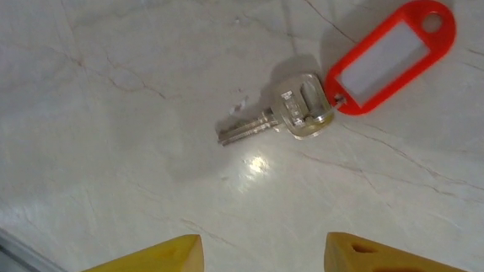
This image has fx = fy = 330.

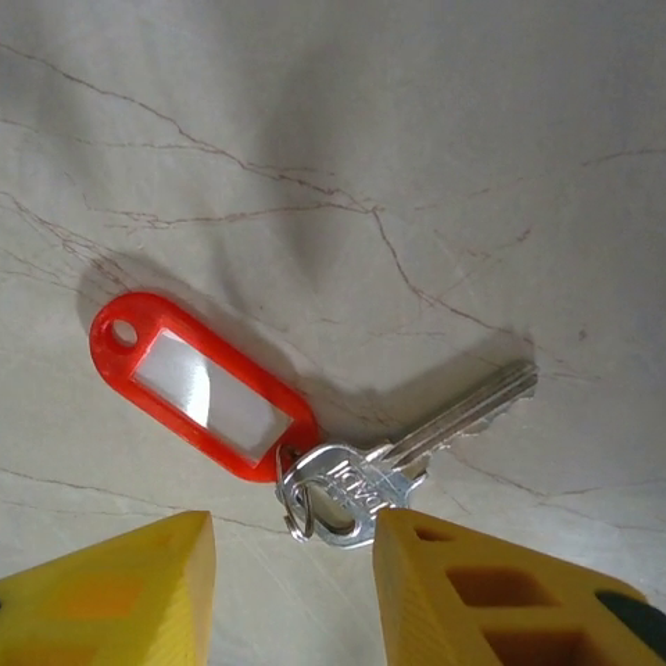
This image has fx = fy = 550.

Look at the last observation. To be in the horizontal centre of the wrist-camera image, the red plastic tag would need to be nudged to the right.
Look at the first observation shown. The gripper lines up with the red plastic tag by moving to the right.
